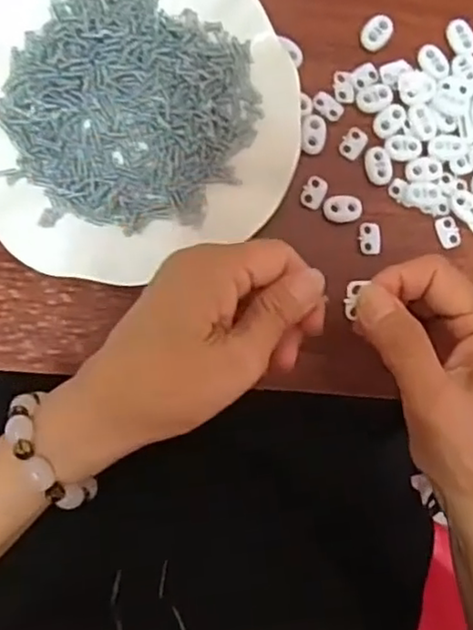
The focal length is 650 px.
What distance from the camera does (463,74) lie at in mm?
392

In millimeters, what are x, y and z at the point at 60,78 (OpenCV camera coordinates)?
(-94, -127, 369)

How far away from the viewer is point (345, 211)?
382mm

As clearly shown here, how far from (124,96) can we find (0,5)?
7.8 cm

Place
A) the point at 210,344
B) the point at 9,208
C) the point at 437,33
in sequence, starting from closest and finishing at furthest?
1. the point at 210,344
2. the point at 9,208
3. the point at 437,33

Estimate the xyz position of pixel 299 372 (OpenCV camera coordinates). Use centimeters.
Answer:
(3.7, 3.4, 37.1)

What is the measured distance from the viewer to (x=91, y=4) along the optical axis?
37.2 cm

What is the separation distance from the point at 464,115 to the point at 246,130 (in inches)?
5.20

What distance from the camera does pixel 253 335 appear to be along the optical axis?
0.903ft

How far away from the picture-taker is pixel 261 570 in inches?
15.47

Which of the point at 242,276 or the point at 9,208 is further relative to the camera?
the point at 9,208

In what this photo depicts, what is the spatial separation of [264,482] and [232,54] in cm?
25.9

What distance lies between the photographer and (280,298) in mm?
288

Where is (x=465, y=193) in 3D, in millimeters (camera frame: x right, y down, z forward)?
(140, -74, 387)

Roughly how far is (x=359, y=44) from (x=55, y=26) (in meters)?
0.174

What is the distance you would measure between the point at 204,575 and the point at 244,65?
0.981 ft

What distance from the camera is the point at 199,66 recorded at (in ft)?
1.235

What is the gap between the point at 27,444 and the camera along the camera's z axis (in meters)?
0.262

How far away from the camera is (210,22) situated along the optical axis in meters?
0.377

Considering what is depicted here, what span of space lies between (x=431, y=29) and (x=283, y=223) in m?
0.153

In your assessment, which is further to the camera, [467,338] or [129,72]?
[129,72]

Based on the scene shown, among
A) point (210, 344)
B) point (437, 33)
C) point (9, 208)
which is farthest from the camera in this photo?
point (437, 33)

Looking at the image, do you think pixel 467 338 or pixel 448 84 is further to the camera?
pixel 448 84
